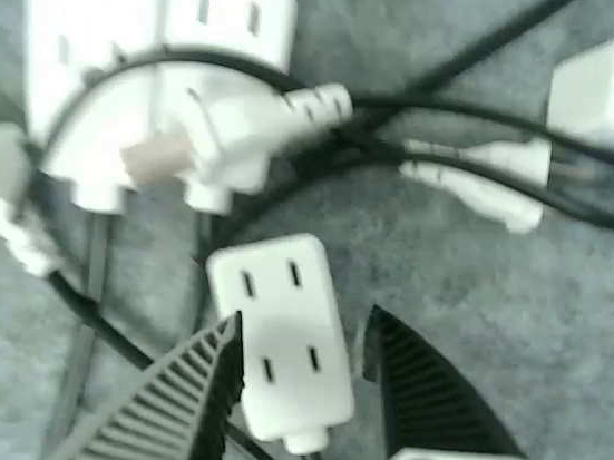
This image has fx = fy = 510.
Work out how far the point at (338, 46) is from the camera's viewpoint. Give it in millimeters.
128 millimeters.
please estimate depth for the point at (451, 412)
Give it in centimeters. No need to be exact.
9 centimeters.
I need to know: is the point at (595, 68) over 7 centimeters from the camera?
Yep.
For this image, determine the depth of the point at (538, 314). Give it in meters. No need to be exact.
0.14 meters.
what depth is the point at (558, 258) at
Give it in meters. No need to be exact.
0.14 meters.
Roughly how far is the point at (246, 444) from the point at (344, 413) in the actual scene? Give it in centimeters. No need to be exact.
3 centimeters.
